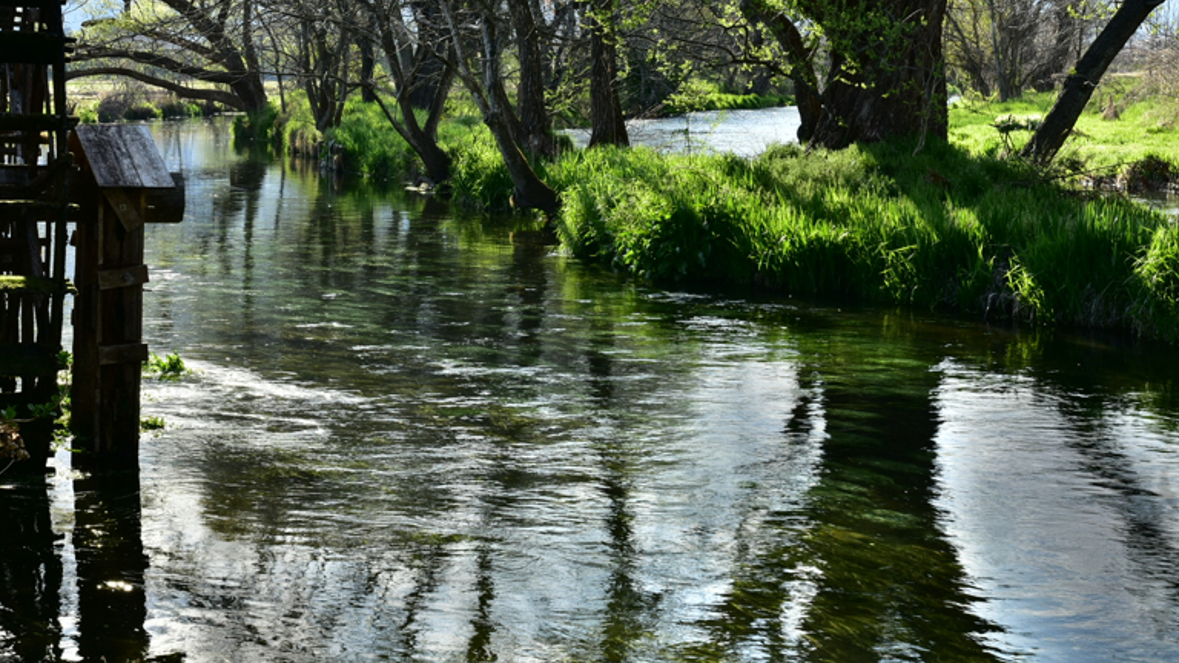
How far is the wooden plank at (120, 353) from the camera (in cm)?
799.6
